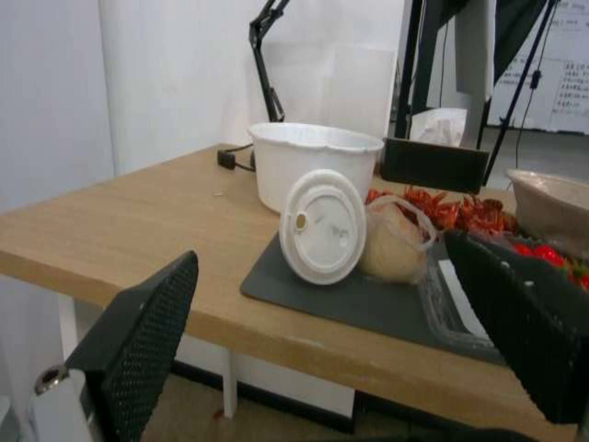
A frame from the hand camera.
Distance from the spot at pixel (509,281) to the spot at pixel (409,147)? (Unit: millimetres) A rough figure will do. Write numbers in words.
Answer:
Six hundred forty-five millimetres
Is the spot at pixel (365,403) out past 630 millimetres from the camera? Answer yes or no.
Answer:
Yes
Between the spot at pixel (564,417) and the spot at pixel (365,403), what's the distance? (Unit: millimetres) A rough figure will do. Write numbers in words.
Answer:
One thousand one hundred forty-five millimetres
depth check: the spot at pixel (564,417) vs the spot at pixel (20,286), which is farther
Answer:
The spot at pixel (20,286)
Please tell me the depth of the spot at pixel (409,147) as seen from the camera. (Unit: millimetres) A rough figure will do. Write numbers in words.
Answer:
Six hundred eighty-three millimetres
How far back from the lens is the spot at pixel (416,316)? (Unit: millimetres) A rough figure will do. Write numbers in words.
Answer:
Two hundred seventy-six millimetres
